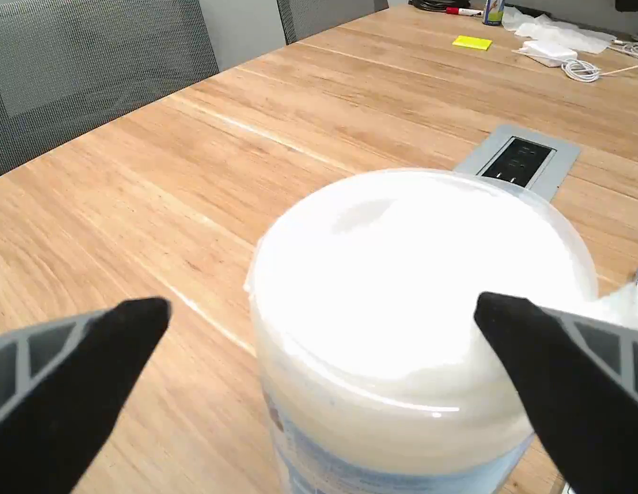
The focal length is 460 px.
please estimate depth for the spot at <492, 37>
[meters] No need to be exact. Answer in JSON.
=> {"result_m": 0.99}
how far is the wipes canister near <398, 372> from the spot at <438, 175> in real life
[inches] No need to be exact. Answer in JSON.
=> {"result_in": 3}
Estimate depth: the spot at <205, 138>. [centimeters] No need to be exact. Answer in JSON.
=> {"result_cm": 64}
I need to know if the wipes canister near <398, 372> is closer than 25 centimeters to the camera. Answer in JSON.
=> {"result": true}
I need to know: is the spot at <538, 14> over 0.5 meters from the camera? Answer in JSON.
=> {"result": true}
